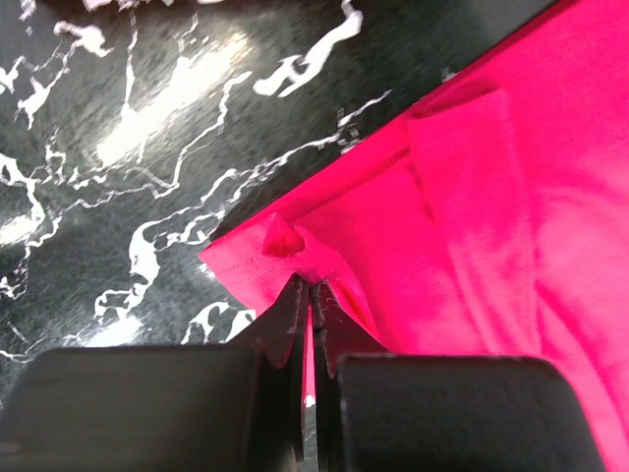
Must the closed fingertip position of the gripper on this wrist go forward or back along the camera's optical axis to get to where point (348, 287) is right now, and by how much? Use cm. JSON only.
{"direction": "forward", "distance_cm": 3.3}

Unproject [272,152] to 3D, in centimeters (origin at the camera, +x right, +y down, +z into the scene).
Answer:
(-2.0, -4.0, 17.8)

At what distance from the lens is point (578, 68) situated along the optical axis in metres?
0.16

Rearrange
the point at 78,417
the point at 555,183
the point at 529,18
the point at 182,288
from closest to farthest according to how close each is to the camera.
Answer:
the point at 78,417 → the point at 529,18 → the point at 555,183 → the point at 182,288

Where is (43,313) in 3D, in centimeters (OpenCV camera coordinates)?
(-15.3, 4.1, 21.3)

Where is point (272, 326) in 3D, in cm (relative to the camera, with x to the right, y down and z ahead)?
(-1.1, 2.1, 9.4)

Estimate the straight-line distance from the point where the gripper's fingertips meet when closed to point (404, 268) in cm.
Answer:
6.4

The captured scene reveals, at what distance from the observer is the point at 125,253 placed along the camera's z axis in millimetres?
198

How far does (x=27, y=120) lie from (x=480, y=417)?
8.55 inches

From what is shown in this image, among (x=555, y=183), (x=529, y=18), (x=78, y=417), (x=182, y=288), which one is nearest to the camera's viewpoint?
(x=78, y=417)

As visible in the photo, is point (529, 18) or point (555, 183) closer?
point (529, 18)

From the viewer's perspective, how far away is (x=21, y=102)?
172mm

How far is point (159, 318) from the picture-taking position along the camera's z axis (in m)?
0.21

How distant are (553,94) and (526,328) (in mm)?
113

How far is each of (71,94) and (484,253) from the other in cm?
20.4

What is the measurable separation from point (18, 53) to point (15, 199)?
6.8 centimetres

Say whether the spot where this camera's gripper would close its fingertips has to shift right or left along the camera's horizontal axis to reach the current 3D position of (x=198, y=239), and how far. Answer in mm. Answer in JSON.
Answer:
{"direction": "left", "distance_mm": 58}

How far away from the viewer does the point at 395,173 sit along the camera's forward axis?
178 mm

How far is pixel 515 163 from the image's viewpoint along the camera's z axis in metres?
0.17

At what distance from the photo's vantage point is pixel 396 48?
16.1 cm

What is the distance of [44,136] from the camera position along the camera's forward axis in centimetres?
17.7

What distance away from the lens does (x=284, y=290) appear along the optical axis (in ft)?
0.41

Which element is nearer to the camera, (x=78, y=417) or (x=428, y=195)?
(x=78, y=417)

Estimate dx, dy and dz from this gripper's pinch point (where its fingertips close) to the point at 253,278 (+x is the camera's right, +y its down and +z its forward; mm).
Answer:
(-29, 0, 42)

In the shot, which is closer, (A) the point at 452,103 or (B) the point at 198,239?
(A) the point at 452,103

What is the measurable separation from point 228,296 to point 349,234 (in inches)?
2.90

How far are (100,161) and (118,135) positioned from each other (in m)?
0.02
